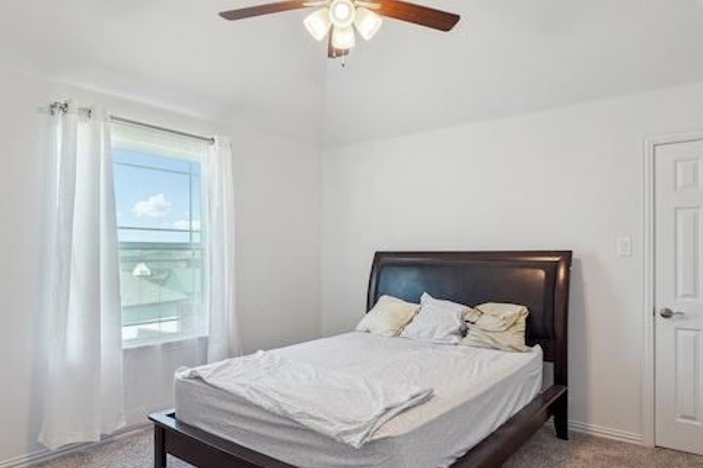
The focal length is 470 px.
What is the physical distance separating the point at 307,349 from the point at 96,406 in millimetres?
1421

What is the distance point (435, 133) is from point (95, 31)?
2753 millimetres

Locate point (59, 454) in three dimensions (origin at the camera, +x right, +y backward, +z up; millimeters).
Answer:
(-1921, -2997, -1449)

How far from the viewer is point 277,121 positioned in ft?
14.7

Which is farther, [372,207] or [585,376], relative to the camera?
[372,207]

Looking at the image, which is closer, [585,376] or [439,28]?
[439,28]

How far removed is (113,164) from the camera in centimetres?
332

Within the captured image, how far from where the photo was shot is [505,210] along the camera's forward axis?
12.7 ft

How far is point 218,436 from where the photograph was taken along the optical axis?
2.37m

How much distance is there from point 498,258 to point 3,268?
3.42 metres

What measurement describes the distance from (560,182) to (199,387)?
9.71 feet

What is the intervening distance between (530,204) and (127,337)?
10.8 feet

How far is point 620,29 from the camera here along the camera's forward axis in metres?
3.02

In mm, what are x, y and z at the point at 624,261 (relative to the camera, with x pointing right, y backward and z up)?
(1957, -3332, -202)

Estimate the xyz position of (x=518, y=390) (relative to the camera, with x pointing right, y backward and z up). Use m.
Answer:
(1.02, -2.81, -0.95)

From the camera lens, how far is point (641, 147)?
3302mm

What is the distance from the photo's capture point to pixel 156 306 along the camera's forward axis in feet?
12.0

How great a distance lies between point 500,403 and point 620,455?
1.16 m

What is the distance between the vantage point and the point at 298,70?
4.11 meters

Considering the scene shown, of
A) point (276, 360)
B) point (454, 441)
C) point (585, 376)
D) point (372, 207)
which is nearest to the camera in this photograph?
point (454, 441)

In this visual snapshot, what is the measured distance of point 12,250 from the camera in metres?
2.87

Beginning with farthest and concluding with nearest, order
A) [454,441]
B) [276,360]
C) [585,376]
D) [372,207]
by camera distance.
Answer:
1. [372,207]
2. [585,376]
3. [276,360]
4. [454,441]

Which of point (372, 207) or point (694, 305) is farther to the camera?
point (372, 207)
